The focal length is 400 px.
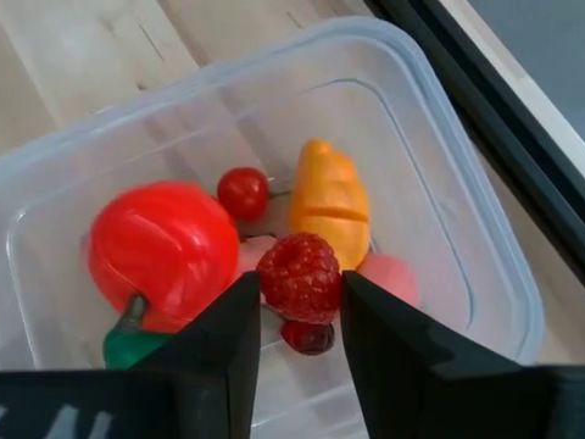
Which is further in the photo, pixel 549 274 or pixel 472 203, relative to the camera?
pixel 549 274

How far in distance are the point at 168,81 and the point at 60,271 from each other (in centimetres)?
12.3

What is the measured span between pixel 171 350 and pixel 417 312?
48 millimetres

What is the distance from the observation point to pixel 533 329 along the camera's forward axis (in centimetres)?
11.3

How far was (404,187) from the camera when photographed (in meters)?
0.21

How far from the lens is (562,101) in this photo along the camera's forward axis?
0.695 ft

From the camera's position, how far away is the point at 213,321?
74mm

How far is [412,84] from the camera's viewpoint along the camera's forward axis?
0.12 metres

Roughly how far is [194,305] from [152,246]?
26 millimetres

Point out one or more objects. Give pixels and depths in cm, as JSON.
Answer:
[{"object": "small red ball", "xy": [243, 193], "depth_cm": 18.5}, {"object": "small red berry", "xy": [299, 274], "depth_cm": 10.4}, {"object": "green stem", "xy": [129, 344], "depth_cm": 15.8}, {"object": "large red fruit", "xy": [162, 249], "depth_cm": 13.4}]

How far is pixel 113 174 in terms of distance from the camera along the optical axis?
8.47 inches

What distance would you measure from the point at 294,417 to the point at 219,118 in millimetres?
161

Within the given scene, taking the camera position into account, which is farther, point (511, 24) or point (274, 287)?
point (511, 24)

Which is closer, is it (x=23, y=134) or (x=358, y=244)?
(x=358, y=244)

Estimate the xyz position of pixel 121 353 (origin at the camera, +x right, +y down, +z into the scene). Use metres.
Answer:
(-0.071, 0.055, 0.158)

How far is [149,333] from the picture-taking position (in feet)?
0.52

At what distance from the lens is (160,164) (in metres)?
0.22

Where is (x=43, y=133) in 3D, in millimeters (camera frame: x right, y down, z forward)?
(-146, -50, 221)
